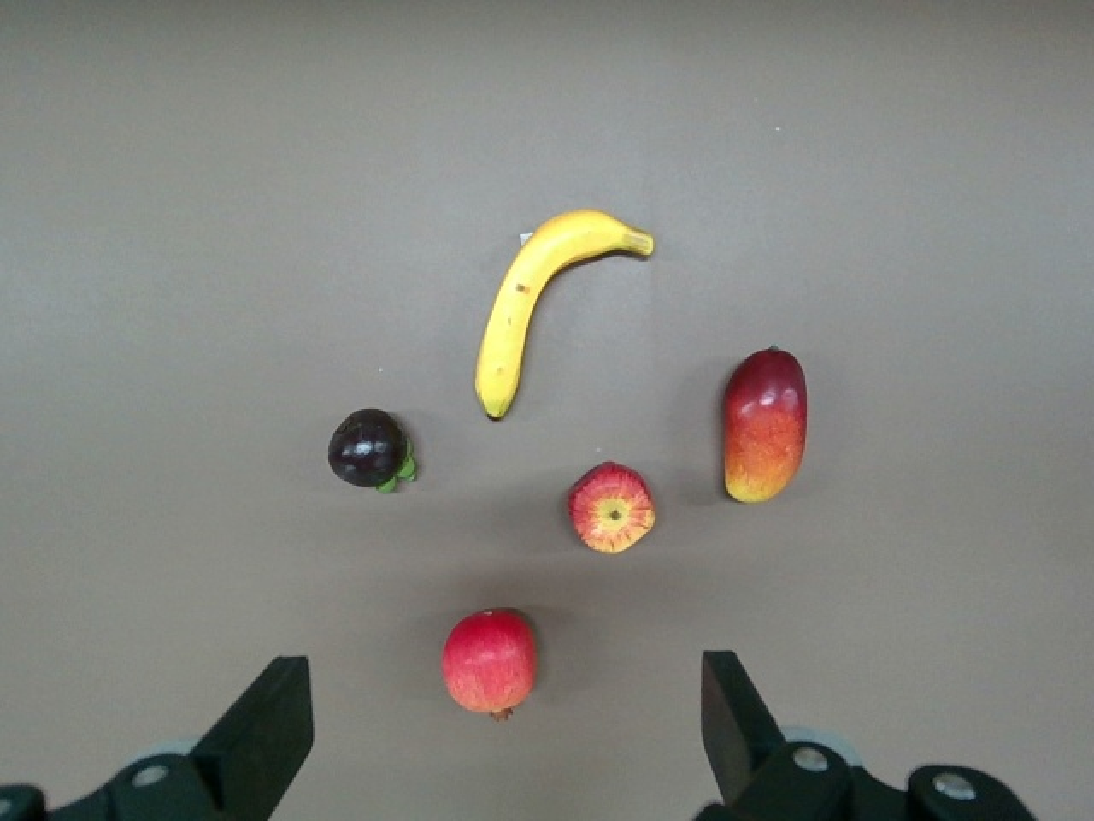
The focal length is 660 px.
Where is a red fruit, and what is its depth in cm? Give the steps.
Position in the image: (488, 662)
Edges: (488, 609), (488, 714)
Span in the image = 714 - 609 = 105 px
Actual span ~ 7.9 cm
Depth = focal length * actual span / span in the image = 660 * 7.9 / 105 = 49.7 cm
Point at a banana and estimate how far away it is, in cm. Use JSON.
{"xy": [571, 238], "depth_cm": 50.4}
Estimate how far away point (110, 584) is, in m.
0.57
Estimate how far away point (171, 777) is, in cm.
10.3
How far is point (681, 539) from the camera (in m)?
0.56
